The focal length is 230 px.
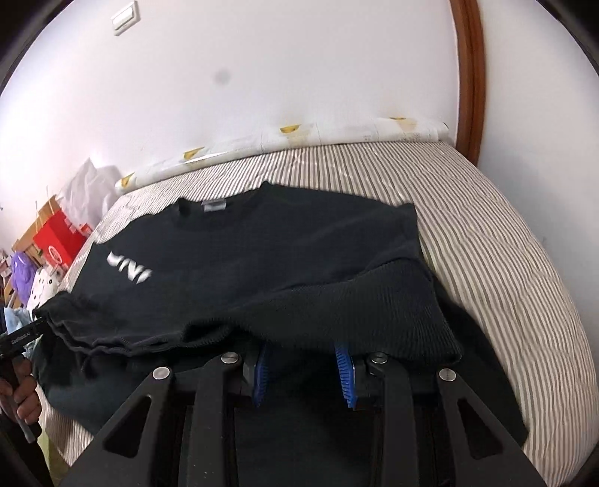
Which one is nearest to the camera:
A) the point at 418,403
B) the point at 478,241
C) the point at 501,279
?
the point at 418,403

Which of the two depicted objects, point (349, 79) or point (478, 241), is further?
point (349, 79)

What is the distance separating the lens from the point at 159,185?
1.570 ft

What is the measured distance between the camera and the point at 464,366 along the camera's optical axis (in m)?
0.134

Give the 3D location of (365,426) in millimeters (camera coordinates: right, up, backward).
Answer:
(42, -117, -123)

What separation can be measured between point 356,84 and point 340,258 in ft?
1.343

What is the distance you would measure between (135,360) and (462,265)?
0.344 metres

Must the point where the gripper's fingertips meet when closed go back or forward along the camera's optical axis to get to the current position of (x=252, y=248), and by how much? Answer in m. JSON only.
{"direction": "forward", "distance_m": 0.122}

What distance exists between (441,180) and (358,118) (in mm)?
243

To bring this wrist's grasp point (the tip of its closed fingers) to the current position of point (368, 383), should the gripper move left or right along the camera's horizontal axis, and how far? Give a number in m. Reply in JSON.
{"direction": "right", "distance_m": 0.022}

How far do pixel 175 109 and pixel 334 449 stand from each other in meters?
0.658

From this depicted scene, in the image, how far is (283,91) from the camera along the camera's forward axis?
40.7cm

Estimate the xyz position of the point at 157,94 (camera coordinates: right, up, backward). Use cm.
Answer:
(-35.8, 39.2, -37.7)

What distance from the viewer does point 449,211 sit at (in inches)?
10.49

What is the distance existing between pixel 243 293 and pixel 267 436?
0.128 m

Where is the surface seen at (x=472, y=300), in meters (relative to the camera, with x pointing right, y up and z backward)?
(0.163, -0.043, -0.179)

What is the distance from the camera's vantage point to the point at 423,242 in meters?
0.237

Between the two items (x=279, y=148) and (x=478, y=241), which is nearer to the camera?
(x=478, y=241)

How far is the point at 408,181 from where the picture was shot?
1.046ft

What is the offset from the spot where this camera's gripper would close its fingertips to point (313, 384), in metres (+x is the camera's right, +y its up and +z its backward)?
(0.006, -0.057, -0.021)

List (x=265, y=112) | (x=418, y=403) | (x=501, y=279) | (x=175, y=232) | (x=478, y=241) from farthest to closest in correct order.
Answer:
(x=265, y=112), (x=175, y=232), (x=478, y=241), (x=501, y=279), (x=418, y=403)

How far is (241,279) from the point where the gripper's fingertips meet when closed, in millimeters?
111

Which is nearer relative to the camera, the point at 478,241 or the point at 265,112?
the point at 478,241

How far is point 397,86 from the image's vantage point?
1.236 ft

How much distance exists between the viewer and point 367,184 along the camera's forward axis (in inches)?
12.81

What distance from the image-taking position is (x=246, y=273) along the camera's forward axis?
225 mm

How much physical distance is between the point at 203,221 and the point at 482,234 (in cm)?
37.2
